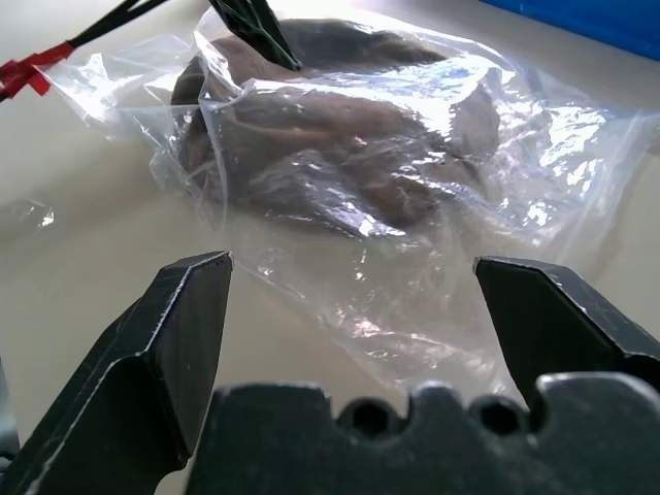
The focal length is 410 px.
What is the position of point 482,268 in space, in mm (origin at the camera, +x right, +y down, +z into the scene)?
(38, 5, 98)

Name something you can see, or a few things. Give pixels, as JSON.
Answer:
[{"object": "cap", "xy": [341, 155]}]

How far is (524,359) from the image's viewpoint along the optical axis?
0.080 m

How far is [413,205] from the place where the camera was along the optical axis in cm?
16.2

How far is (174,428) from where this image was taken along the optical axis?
6.3 cm

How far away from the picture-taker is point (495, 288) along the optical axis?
3.58 inches

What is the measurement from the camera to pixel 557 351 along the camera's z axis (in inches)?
2.72

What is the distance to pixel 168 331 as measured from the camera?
62 mm

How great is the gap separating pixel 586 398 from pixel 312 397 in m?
0.034

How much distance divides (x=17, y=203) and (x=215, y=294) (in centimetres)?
25.4

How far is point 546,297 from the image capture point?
0.236 ft

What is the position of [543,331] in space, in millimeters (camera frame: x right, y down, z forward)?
(39, 15, 72)

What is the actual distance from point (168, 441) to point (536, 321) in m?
0.067

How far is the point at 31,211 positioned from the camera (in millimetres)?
256

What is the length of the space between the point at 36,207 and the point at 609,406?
30.6 centimetres
